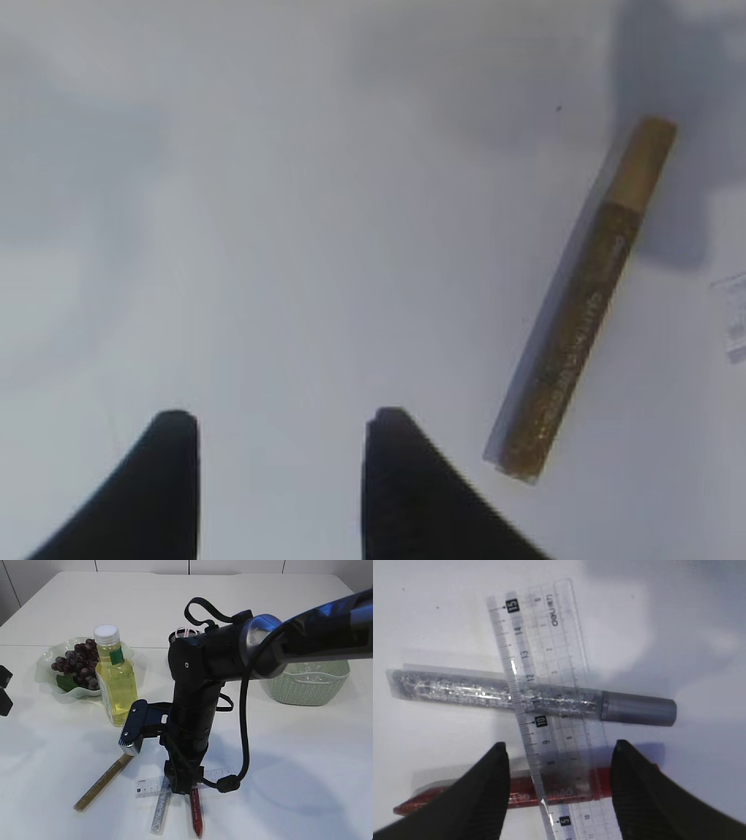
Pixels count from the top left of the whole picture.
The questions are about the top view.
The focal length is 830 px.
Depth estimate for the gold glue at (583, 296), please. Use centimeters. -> around 28 centimeters
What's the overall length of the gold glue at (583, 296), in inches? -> around 5 inches
